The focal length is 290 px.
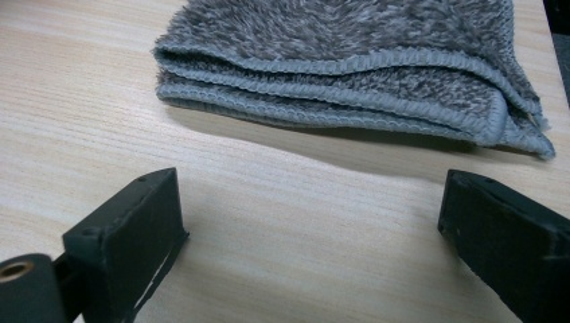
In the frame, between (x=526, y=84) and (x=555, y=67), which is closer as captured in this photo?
(x=526, y=84)

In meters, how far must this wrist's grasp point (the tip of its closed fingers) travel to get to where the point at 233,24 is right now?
0.068

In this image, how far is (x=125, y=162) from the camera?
4.39 inches

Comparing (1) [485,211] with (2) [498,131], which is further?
(2) [498,131]

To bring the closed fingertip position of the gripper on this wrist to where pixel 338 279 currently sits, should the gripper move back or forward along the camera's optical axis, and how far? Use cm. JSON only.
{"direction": "back", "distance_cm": 2.0}

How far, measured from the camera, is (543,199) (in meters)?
0.106

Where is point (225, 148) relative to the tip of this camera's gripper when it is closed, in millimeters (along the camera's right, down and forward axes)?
(-32, -14, 2)

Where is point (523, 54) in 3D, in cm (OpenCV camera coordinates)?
(11.6, -5.2, 14.0)

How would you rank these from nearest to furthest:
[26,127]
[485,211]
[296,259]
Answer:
1. [485,211]
2. [296,259]
3. [26,127]

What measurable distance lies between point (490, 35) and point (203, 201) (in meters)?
0.135

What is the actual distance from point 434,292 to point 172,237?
0.266ft

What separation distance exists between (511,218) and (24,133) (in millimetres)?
166

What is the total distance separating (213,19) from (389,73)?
0.070 m

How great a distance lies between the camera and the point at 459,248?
0.269ft

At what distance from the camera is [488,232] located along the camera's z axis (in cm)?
7.1

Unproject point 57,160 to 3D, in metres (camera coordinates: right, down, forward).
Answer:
(-0.088, -0.001, 0.112)

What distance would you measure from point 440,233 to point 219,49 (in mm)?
102

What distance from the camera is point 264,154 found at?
11.3 cm

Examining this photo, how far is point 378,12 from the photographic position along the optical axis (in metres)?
0.106

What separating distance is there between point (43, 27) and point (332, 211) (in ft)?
0.556

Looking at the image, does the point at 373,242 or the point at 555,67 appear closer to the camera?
the point at 373,242

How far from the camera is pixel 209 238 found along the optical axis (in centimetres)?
9.8

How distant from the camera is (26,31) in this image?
0.478 feet

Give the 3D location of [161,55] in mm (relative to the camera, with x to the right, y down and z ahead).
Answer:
(-47, -41, 111)

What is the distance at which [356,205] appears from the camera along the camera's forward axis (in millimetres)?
104

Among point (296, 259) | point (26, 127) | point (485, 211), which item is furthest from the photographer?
point (26, 127)

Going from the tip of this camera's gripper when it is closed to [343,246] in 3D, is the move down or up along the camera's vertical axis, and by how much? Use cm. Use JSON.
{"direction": "down", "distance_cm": 2.0}
